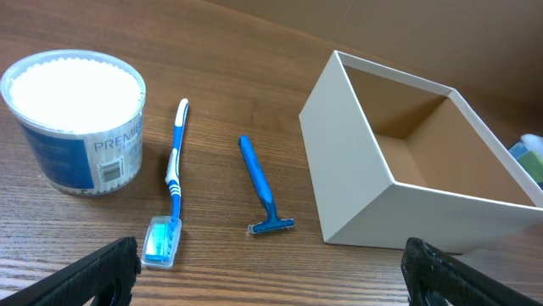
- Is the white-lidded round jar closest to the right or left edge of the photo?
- Left.
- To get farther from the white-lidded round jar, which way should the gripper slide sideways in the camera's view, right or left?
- Right.
